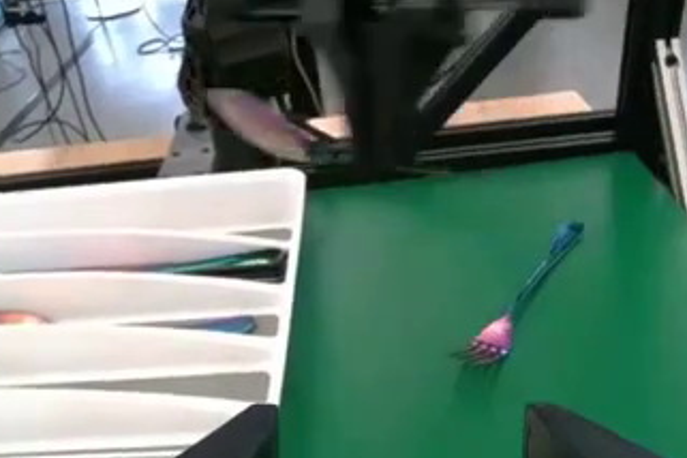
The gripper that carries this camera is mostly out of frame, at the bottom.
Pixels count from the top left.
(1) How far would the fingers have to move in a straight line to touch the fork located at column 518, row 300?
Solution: 38.4 centimetres
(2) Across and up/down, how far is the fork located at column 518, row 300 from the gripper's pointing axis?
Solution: 10.4 centimetres right and 9.7 centimetres down
